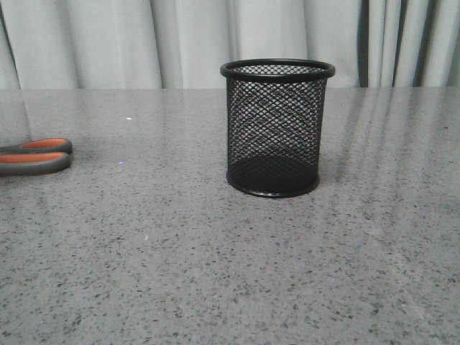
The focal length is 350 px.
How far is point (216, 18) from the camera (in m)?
0.633
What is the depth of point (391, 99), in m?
0.709
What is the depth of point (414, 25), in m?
0.655
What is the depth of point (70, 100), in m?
0.681
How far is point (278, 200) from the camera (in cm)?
27.7
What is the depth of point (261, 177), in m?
0.277
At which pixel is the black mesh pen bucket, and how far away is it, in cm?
(275, 132), 26.0 cm
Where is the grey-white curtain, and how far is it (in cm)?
(60, 44), 64.0 cm
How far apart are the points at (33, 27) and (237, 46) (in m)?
0.371
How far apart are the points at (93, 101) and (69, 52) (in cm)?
10.5
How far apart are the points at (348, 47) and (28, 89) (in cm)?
61.4
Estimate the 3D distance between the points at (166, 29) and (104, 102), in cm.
19.1
